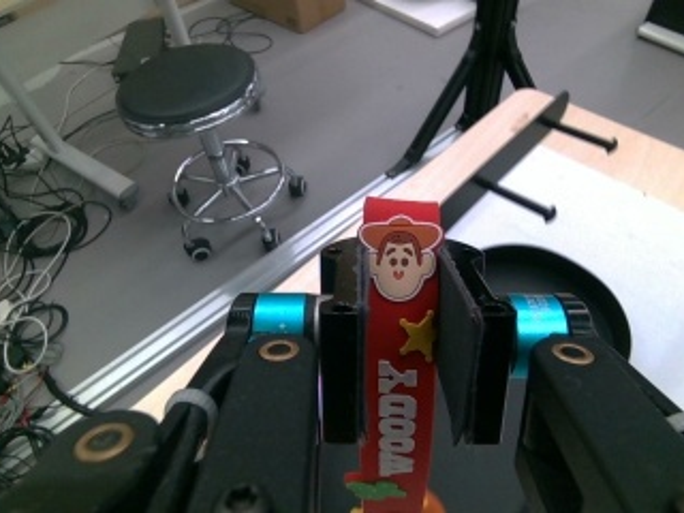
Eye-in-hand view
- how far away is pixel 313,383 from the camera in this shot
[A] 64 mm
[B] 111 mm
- [A] 64 mm
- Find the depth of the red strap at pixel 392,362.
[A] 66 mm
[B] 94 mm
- [B] 94 mm
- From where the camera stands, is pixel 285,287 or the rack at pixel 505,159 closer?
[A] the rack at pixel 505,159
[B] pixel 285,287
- [A] the rack at pixel 505,159
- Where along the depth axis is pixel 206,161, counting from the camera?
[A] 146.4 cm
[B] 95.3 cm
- [A] 146.4 cm
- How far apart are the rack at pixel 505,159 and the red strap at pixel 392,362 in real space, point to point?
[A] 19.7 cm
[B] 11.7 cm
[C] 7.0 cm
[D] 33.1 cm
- [A] 19.7 cm
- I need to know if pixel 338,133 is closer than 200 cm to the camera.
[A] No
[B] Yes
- [B] Yes
